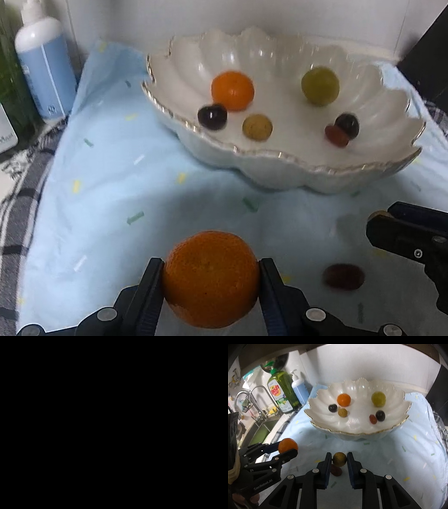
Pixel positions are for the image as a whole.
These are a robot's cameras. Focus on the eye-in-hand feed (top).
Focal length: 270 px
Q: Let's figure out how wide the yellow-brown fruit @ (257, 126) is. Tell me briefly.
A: Probably around 1.1 inches.
